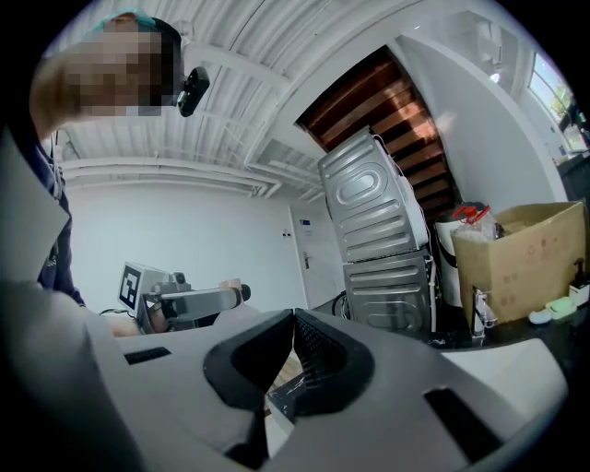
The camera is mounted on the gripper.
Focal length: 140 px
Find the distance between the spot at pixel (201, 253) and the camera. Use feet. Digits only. 5
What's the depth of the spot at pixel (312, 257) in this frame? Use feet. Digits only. 9
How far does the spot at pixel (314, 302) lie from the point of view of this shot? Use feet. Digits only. 8
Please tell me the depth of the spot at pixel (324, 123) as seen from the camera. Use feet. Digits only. 4
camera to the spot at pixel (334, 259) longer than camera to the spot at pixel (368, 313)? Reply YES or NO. YES.
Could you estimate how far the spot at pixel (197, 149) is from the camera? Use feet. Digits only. 5
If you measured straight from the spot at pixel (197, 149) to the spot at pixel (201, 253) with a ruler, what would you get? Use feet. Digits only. 4
